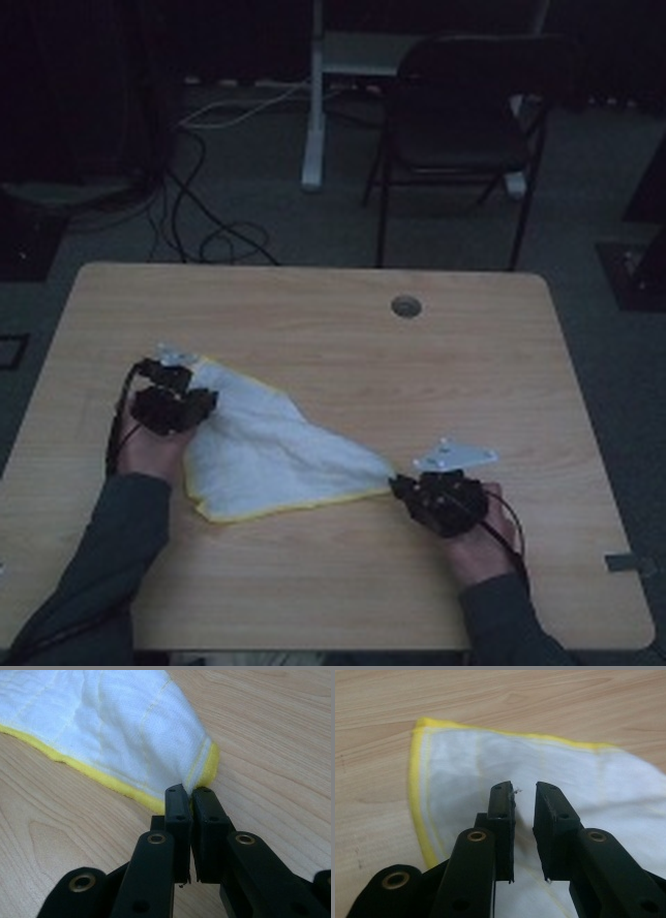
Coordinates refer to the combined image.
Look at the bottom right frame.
### Please estimate how far the cloth @ (573, 788) lies from the surface at (599, 698). Give it in metres.
0.101

### Find which of the surface at (435, 841) and the cloth @ (573, 788) lies farther from the camera.
cloth @ (573, 788)

### how far between the surface at (548, 826) and the surface at (435, 841)
Give it in metres.
0.081

### Which one is closer to the lens, the surface at (485, 735) or the surface at (599, 698), in this image?
surface at (485, 735)

